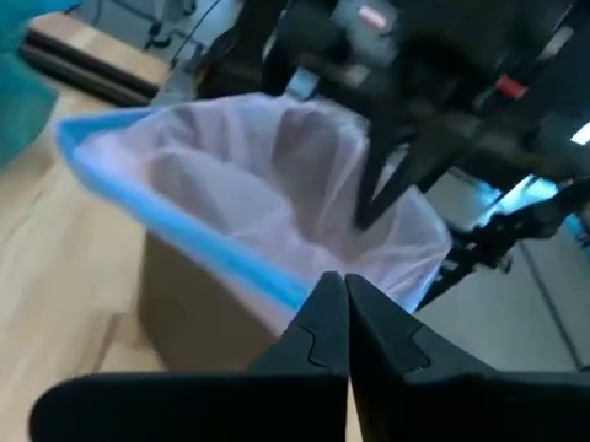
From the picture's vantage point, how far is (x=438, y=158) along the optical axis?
0.701ft

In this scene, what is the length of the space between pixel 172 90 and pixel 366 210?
0.524m

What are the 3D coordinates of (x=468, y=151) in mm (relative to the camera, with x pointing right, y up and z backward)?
(94, 38, -212)

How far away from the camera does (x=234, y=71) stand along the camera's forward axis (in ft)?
1.807

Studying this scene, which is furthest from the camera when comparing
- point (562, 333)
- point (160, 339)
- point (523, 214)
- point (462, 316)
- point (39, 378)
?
point (562, 333)

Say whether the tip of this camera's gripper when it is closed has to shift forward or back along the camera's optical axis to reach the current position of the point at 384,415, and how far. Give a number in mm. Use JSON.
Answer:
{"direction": "back", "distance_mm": 43}

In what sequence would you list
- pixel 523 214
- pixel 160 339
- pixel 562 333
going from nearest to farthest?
pixel 160 339, pixel 523 214, pixel 562 333

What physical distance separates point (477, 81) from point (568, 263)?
11.111 ft

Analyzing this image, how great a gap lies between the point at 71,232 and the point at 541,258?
3058 millimetres

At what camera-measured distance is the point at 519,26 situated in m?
0.161

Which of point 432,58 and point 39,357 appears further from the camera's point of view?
point 39,357

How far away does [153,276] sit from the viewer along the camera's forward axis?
38.7 centimetres

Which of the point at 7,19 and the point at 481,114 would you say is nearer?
the point at 481,114

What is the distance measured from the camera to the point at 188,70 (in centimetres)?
71.6

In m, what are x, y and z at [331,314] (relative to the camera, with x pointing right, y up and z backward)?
(0.007, -0.018, -0.077)

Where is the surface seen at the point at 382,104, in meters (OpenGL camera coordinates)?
(0.048, 0.063, -0.214)

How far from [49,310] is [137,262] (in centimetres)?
10.0

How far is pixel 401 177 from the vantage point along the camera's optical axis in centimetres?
22.2

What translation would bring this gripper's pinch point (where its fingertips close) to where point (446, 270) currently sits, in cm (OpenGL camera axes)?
(29.6, -8.2, -69.0)

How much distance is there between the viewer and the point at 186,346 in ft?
1.209

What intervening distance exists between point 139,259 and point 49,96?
205mm

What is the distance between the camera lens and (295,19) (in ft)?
0.733

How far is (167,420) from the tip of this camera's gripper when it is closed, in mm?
78

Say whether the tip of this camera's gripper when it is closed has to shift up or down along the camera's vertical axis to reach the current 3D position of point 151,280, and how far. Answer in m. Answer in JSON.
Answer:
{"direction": "down", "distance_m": 0.038}

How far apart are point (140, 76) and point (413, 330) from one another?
2.369ft

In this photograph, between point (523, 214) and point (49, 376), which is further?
point (523, 214)

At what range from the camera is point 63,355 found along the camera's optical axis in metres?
0.363
